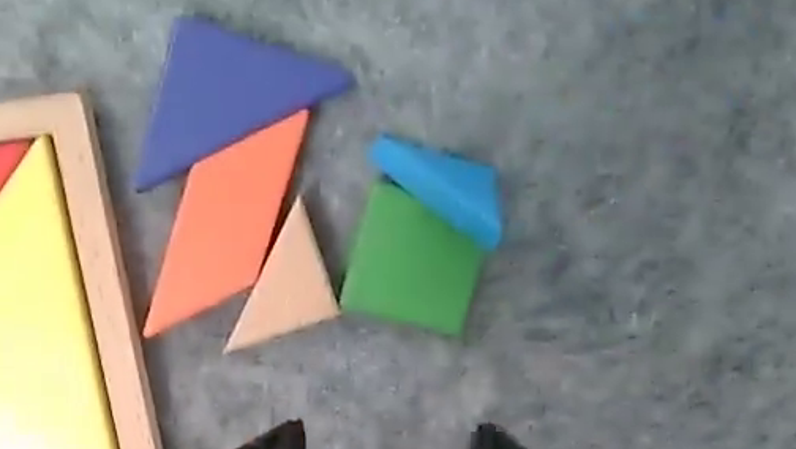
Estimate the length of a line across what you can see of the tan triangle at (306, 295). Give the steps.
True size ≈ 2.3 cm
Edge pixels: (261, 274), (338, 311)
Size in the image = √((338 - 261)² + (311 - 274)²) = 85 px
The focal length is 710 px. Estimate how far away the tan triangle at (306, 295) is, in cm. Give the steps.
Distance from the camera = focal length × true size / size in the image = 710 × 2.3 / 85 = 19.2 cm
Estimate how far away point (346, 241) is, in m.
0.20
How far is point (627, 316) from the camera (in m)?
0.20
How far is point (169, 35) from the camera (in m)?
0.19
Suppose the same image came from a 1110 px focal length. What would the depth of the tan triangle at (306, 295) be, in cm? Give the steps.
Distance from the camera = focal length × true size / size in the image = 1110 × 2.3 / 85 = 30.0 cm
